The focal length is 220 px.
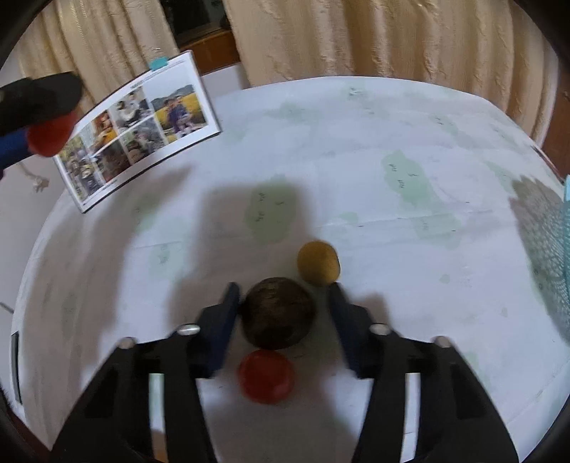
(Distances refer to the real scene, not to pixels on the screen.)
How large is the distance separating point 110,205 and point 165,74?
0.20 meters

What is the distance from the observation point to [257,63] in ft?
1.42

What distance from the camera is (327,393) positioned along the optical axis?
0.298 ft

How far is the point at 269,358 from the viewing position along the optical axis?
9.1 centimetres

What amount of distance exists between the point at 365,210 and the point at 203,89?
0.27 m

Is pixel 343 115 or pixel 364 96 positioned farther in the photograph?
pixel 364 96

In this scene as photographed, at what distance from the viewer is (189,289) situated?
145 millimetres

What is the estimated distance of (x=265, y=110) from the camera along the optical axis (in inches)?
11.67

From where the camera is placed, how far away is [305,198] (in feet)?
0.57

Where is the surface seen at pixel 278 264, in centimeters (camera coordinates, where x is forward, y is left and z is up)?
(14.4, 0.3, -2.0)

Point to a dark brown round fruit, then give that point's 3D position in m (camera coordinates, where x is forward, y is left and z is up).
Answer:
[277, 313], at (0.102, 0.002, -0.039)

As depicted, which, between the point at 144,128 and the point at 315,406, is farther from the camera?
the point at 144,128

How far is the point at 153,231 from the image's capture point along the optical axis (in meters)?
0.19

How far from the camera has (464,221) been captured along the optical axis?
5.07 inches

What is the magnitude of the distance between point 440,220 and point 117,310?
277 millimetres

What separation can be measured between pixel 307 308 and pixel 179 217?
15.0cm

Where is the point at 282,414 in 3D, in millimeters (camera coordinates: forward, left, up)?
(88, 0, -96)

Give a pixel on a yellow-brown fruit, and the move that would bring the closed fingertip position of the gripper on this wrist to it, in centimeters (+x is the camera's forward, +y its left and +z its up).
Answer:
[318, 263], offset (-1.0, -1.8, 2.0)

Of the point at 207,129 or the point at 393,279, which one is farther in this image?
the point at 207,129
